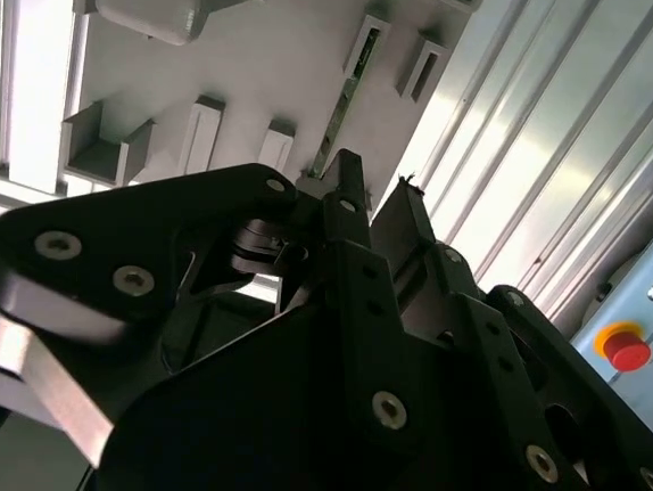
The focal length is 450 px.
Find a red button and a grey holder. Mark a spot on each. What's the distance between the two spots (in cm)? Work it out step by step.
Red button: at (626, 351), depth ~ 32.6 cm
Grey holder: at (108, 163), depth ~ 28.0 cm
Gap across the image ~ 37.8 cm
Depth gap = 32.6 - 28.0 = 4.6 cm
Straight-line distance = sqrt(gap across the image**2 + depth gap**2) = sqrt(37.8**2 + 4.6**2) = 38.1 cm
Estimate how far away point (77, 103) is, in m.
0.291
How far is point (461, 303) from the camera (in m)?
0.098
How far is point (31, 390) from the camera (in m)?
0.073
